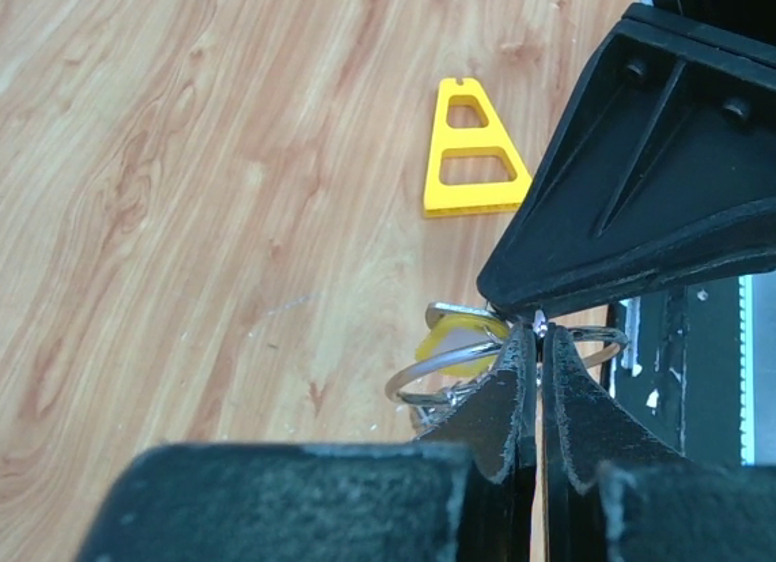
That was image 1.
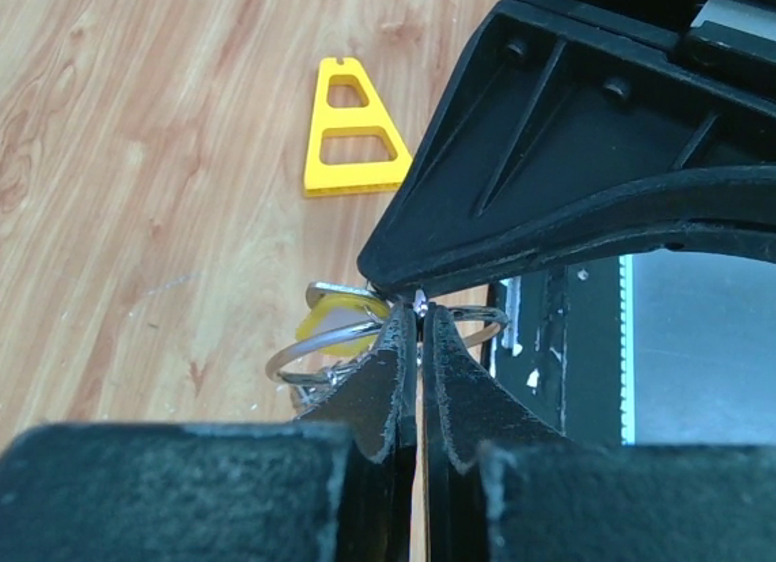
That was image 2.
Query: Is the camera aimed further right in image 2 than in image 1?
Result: Yes.
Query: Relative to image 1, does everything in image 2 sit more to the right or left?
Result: Left.
